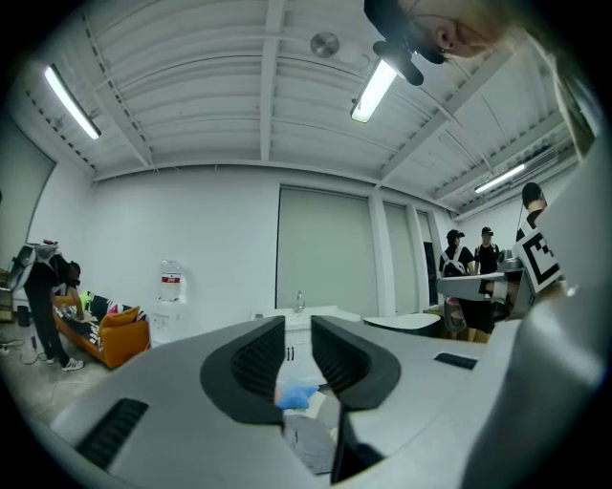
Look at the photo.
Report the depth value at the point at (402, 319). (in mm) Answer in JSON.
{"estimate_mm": 1397}

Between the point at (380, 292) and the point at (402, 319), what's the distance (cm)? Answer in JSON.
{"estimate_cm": 59.2}

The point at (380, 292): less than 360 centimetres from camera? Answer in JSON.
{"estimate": true}

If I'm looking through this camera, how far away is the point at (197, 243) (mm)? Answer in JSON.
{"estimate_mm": 1463}

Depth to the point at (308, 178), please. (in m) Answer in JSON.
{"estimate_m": 2.016}

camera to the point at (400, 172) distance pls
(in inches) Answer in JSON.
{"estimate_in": 82.2}

